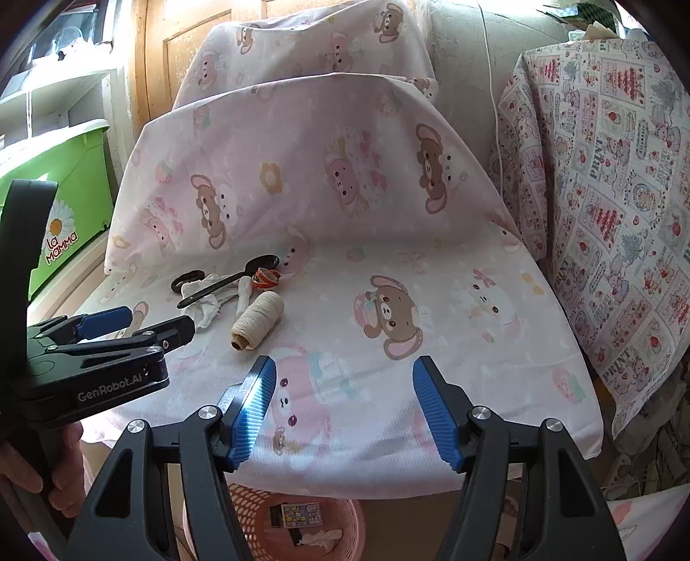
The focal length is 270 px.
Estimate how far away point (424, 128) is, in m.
0.232
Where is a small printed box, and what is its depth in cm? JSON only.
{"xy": [302, 515], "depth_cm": 35.9}
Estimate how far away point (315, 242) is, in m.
0.304
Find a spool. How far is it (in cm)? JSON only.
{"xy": [264, 312], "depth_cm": 19.2}
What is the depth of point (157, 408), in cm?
14.1
